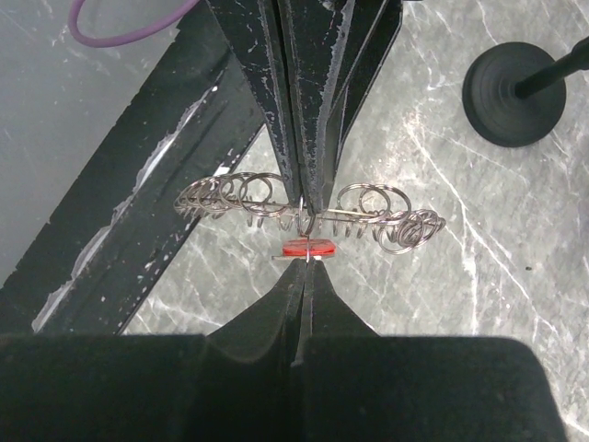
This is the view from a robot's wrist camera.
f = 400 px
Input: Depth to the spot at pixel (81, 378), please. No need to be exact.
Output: Roughly 0.03 m.
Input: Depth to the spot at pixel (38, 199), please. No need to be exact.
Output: Roughly 0.41 m.
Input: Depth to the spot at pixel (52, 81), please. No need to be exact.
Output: Roughly 0.40 m.
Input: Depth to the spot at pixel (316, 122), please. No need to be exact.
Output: Roughly 0.12 m.
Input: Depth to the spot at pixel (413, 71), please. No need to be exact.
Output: Roughly 0.41 m.
